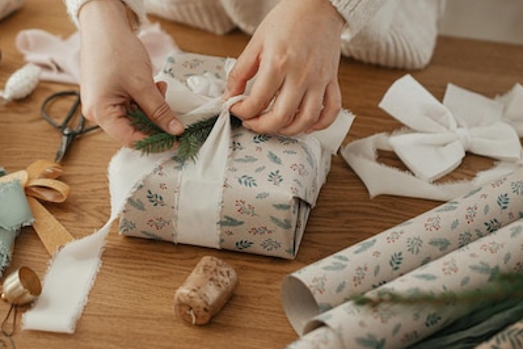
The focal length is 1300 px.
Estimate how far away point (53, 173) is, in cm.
117.5
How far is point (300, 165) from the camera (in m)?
1.101
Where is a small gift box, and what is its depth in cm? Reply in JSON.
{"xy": [230, 173], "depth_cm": 109.2}
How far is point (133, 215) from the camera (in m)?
1.103
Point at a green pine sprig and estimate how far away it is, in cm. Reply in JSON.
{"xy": [173, 141], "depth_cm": 111.0}
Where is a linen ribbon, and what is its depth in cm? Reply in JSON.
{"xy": [133, 175], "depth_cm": 109.6}
